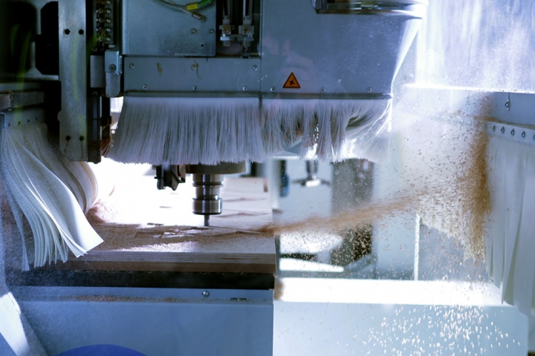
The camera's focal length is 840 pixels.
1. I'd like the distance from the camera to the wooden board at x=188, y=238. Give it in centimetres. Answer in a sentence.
The range from the camera to the wooden board at x=188, y=238 is 177 centimeters.
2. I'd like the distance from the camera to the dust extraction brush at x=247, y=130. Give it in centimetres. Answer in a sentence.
The range from the camera to the dust extraction brush at x=247, y=130 is 174 centimeters.
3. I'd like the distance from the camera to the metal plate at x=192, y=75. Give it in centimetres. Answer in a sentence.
The range from the camera to the metal plate at x=192, y=75 is 171 centimeters.
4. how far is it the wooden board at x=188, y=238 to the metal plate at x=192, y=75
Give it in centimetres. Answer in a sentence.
The 3D distance between the wooden board at x=188, y=238 and the metal plate at x=192, y=75 comes to 34 centimeters.
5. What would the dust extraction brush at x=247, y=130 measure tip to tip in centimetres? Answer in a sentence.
Along its longest axis, the dust extraction brush at x=247, y=130 measures 56 centimeters.
